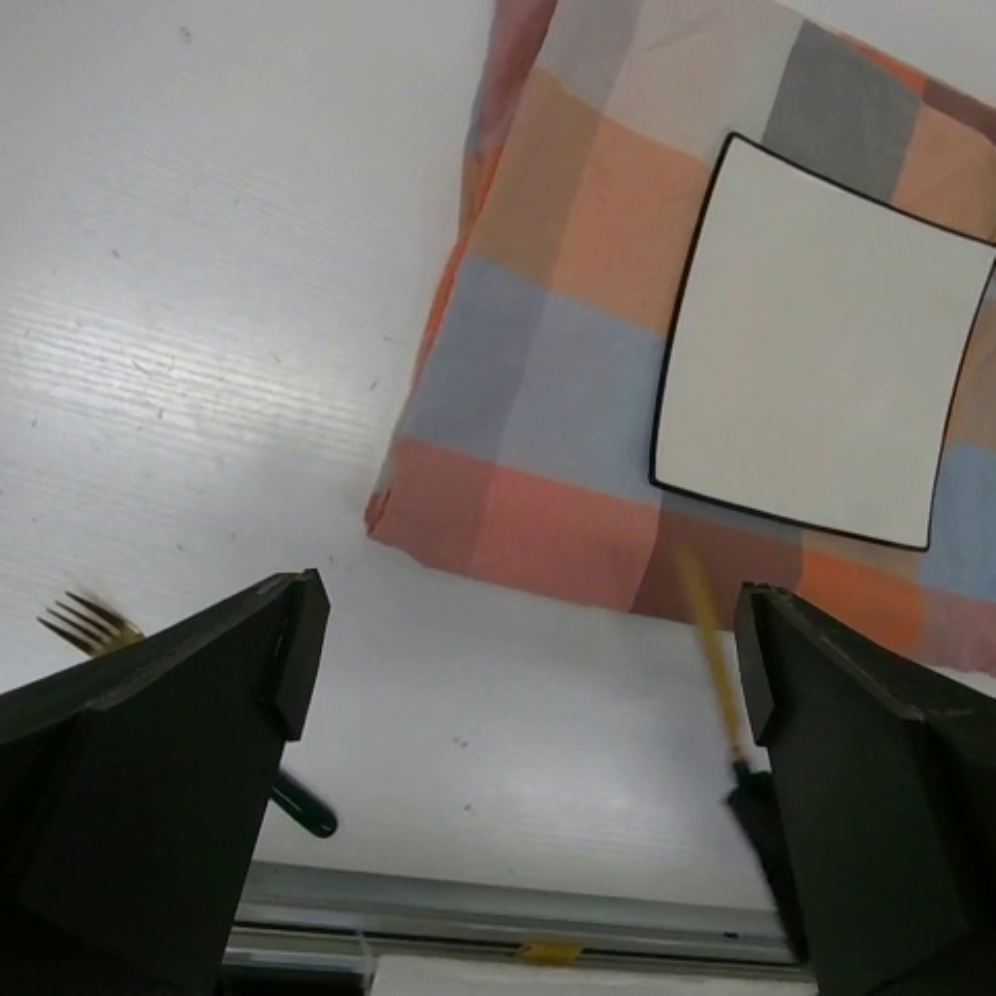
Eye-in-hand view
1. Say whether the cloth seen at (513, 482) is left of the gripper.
yes
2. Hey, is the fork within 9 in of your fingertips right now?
no
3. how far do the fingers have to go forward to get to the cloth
8.8 in
